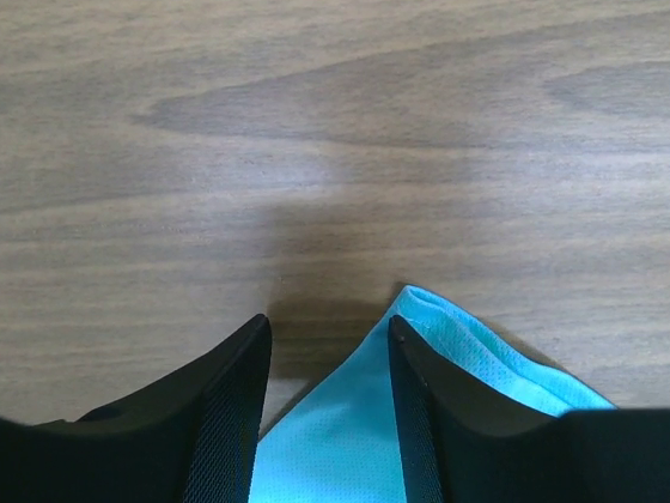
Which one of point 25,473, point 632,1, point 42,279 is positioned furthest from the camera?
point 42,279

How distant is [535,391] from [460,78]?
0.101 meters

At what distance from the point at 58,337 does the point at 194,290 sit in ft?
0.169

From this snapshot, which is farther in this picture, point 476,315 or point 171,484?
point 476,315

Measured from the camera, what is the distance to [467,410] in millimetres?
74

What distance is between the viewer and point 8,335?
0.160 meters

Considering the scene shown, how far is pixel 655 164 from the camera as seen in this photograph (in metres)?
0.138

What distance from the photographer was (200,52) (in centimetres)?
13.9

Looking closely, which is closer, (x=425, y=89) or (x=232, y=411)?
(x=232, y=411)

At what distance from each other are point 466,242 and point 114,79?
0.117 meters

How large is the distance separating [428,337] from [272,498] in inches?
3.25

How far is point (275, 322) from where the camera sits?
0.154 metres

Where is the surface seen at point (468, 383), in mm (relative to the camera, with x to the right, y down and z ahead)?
(26, 26, 89)

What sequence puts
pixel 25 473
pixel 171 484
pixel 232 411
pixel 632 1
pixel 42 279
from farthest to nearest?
1. pixel 42 279
2. pixel 632 1
3. pixel 232 411
4. pixel 171 484
5. pixel 25 473

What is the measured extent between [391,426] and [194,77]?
0.418ft

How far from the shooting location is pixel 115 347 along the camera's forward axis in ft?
0.521

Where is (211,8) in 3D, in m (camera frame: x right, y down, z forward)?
(-0.035, -0.069, 0.136)

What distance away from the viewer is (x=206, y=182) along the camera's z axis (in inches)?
5.76

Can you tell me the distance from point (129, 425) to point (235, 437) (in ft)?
0.121

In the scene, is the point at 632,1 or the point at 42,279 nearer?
the point at 632,1

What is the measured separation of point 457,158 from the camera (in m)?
0.141

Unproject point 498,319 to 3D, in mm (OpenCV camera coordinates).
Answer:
(53, 22, 150)

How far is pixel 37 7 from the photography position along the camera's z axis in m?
0.139
